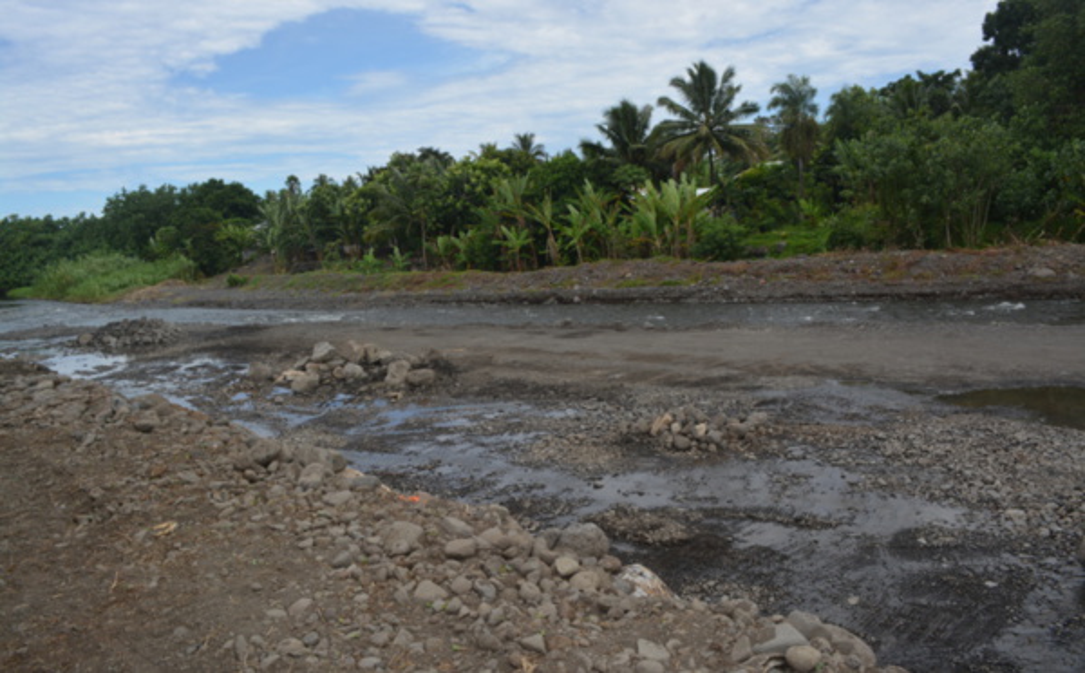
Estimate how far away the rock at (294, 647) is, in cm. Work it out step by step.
Opposite edges: (276, 648), (306, 648)
Actual span ≈ 16.9 cm
Span in the image = 306 - 276 = 30 px
Focal length ≈ 780 px
Depth = focal length * actual span / span in the image = 780 * 16.9 / 30 = 439.4 cm
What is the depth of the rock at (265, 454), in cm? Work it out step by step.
Opposite edges: (249, 451), (282, 451)
Actual span ≈ 33.3 cm
Span in the image = 282 - 249 = 33 px
Depth = focal length * actual span / span in the image = 780 * 33.3 / 33 = 787.1 cm
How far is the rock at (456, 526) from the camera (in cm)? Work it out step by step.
Opposite edges: (443, 520), (473, 534)
Actual span ≈ 25.8 cm
Span in the image = sqrt((473 - 443)^2 + (534 - 520)^2) = 33 px
Depth = focal length * actual span / span in the image = 780 * 25.8 / 33 = 609.8 cm
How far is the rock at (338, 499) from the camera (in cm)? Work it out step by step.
Opposite edges: (321, 499), (354, 496)
Actual span ≈ 28.3 cm
Span in the image = sqrt((354 - 321)^2 + (499 - 496)^2) = 33 px
Depth = focal length * actual span / span in the image = 780 * 28.3 / 33 = 668.9 cm
